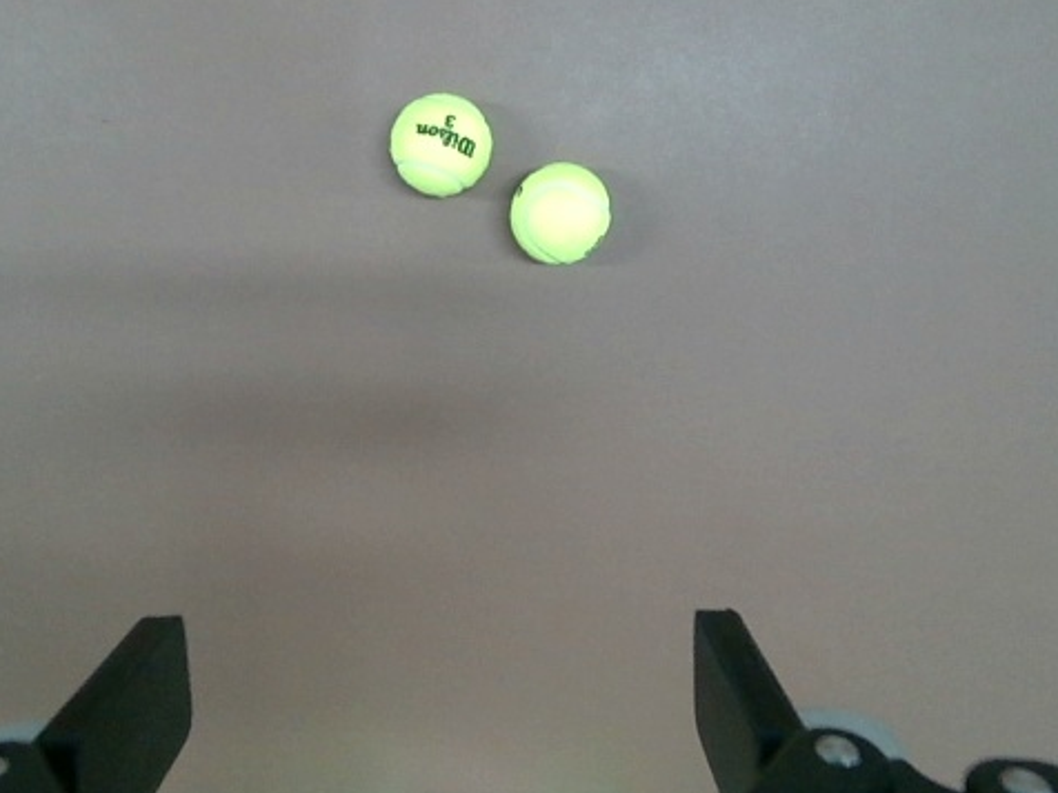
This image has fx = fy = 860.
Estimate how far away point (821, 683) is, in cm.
67.7
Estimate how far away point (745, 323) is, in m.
0.63
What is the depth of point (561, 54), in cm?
60.0
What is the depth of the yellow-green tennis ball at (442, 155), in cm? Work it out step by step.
Physical size ≈ 6.6 cm
Edges: (442, 94), (442, 196)
Apparent size = 196 − 94 = 102 px
Distance from the camera = focal length × physical size / apparent size = 860 × 6.6 / 102 = 55.6 cm
